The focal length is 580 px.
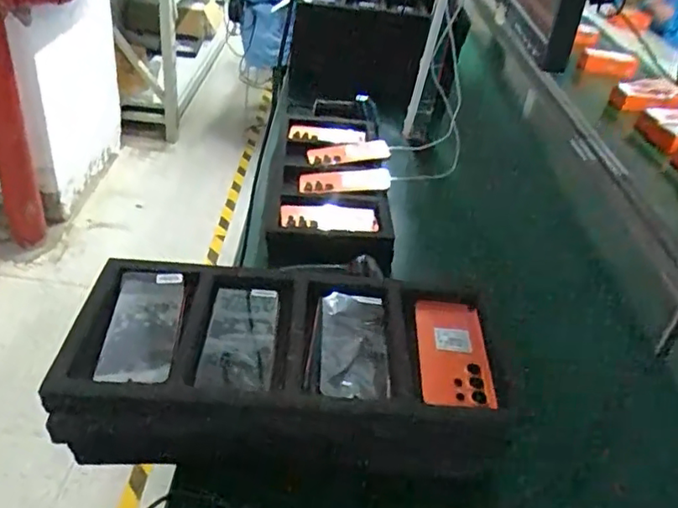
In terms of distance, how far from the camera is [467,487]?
1.852 feet

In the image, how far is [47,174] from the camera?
1.974m

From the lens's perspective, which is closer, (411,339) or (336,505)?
(336,505)

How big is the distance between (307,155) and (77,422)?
799 mm

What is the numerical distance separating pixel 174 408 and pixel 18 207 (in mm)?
1627

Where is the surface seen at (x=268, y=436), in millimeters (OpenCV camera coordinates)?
(-71, 185, 589)

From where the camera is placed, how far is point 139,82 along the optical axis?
2.670 meters

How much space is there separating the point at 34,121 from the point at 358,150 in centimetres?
121.9

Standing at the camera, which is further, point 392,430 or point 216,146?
point 216,146

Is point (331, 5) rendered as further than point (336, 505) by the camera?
Yes

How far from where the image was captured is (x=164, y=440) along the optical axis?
0.589 metres

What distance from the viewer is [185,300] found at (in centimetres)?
69.4

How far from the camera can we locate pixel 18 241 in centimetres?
201.5

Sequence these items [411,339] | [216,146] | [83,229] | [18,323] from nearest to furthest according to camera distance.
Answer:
1. [411,339]
2. [18,323]
3. [83,229]
4. [216,146]

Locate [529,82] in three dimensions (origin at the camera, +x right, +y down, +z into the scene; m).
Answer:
(0.618, -0.556, 1.906)

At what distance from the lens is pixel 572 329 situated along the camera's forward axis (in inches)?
47.70

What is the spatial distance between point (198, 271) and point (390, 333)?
9.97 inches

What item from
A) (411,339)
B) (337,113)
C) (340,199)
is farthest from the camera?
(337,113)

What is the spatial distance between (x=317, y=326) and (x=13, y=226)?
1707 mm

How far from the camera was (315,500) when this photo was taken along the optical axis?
0.586 metres

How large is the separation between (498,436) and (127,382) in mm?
372

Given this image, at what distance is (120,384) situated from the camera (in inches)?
22.71

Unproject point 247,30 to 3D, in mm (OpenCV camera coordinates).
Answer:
(-430, -1044, 2712)
